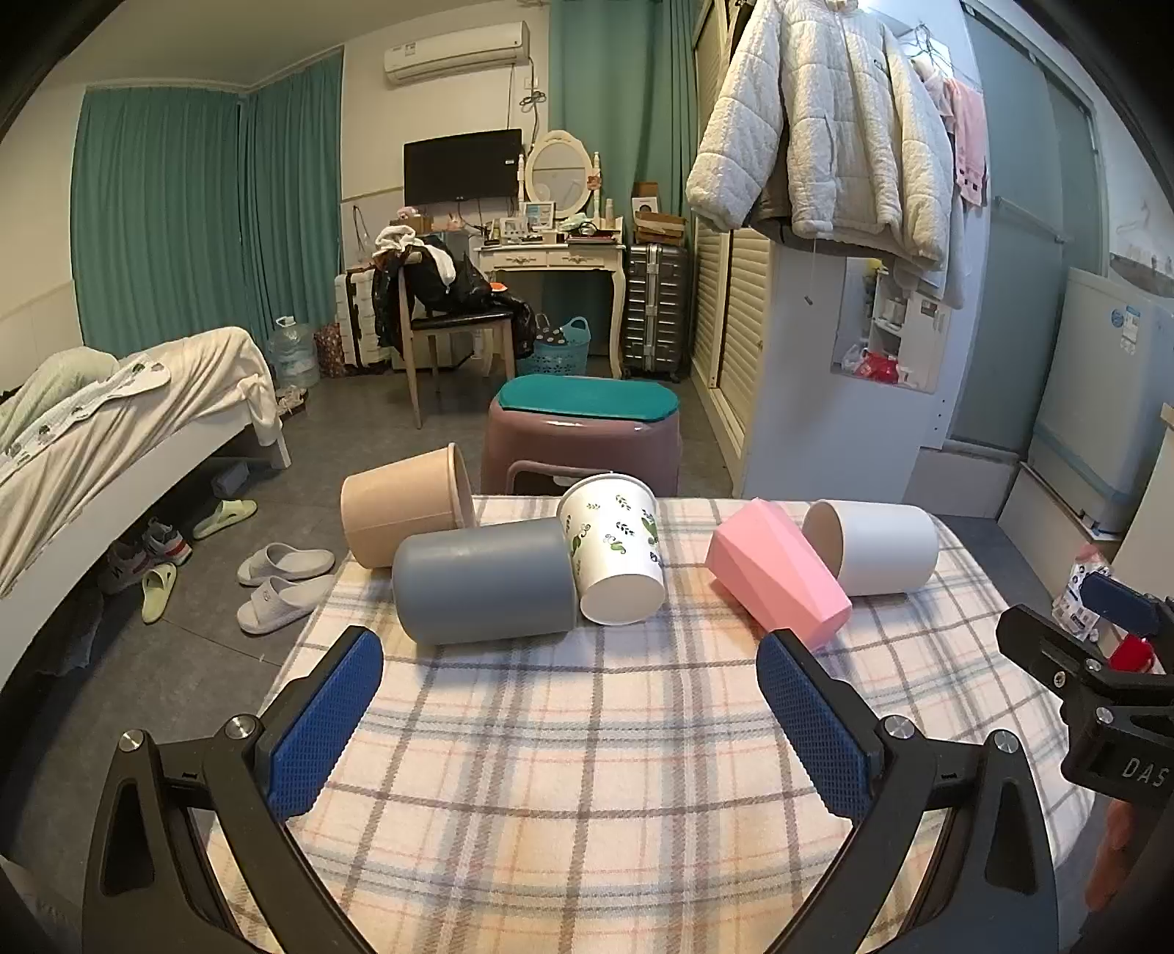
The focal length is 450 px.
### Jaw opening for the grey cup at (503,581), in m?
Best guess: 0.067 m.

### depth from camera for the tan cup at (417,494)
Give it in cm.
Its depth is about 29.4 cm.

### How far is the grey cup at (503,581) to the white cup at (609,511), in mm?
approx 85 mm

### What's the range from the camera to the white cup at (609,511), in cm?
Depth: 28.8 cm.

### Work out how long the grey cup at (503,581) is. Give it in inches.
It's about 4.0 in long.

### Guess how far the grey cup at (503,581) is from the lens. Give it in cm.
24.3 cm.

